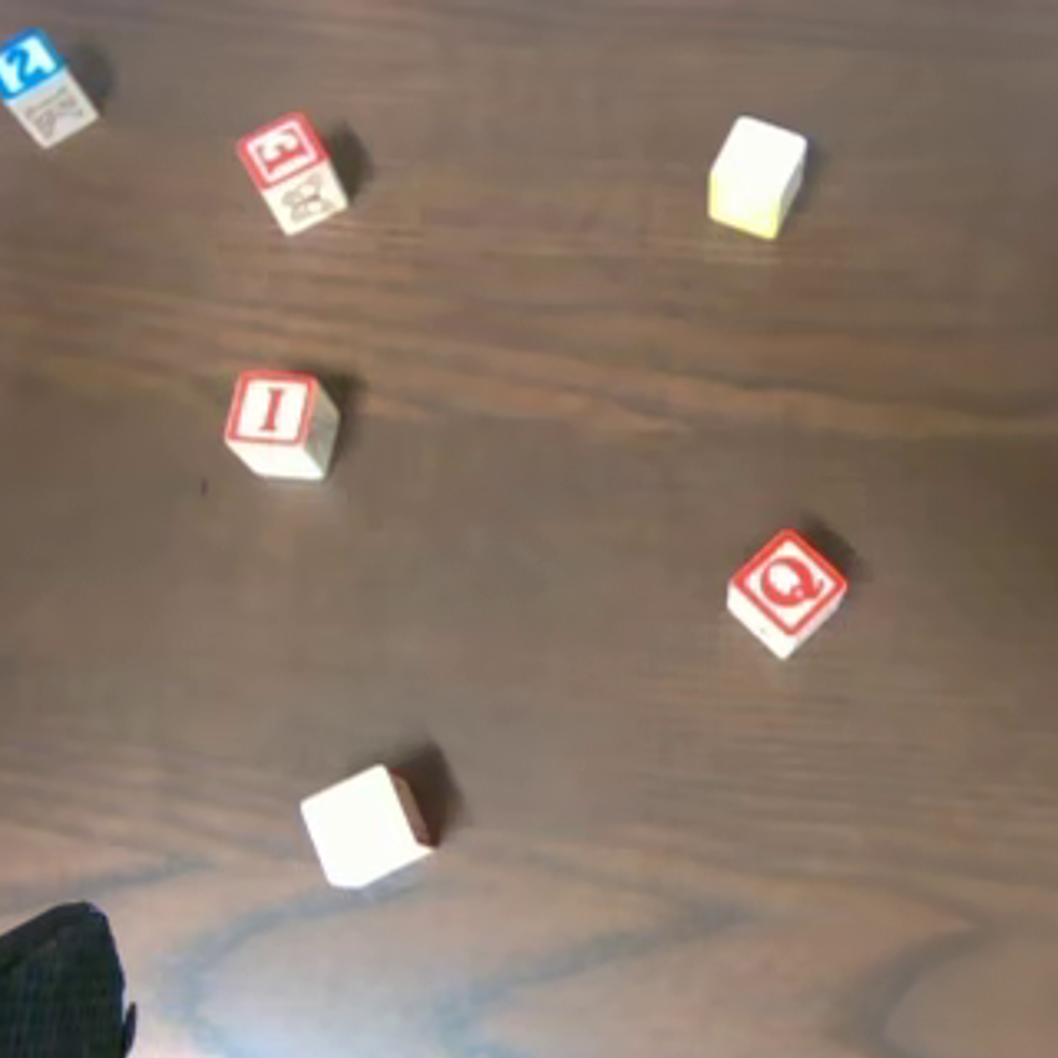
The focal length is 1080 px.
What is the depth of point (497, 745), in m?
0.393
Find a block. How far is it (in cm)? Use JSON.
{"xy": [788, 590], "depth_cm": 37.3}
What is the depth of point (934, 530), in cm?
40.7
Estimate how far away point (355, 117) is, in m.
0.479
